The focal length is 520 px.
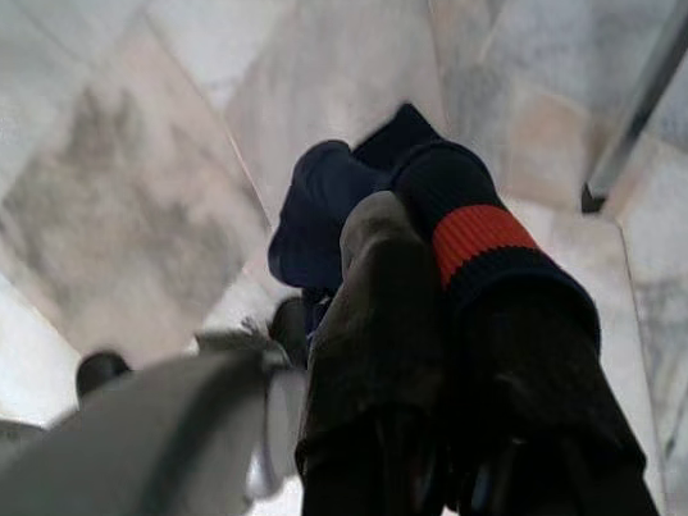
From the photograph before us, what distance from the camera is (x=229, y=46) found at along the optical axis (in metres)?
0.67

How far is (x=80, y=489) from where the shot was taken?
0.280 feet

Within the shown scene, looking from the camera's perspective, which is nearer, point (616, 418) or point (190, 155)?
point (616, 418)

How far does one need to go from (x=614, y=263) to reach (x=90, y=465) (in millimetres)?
667

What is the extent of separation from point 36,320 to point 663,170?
812 millimetres

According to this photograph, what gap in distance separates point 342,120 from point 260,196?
14.1 cm

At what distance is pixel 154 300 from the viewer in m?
0.66

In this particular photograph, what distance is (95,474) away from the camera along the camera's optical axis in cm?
8.8

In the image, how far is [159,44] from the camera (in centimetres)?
66.9

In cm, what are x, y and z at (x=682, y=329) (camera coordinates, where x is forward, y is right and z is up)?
(63.5, 41.6, -8.8)

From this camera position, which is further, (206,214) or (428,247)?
(206,214)

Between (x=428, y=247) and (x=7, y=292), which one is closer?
(x=428, y=247)

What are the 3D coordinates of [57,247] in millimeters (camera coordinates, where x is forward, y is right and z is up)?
(668, -367, 14)

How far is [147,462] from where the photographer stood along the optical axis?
9.2 centimetres

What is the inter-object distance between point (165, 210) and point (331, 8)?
13.23 inches

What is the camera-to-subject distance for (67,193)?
669 mm

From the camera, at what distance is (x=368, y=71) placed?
65.5cm
